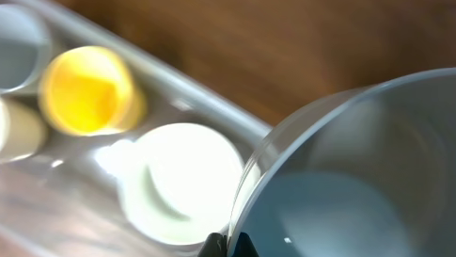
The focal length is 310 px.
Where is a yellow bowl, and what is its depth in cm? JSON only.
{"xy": [92, 103], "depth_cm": 29.9}
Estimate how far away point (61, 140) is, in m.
0.351
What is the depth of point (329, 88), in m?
0.357
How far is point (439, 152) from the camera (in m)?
0.125
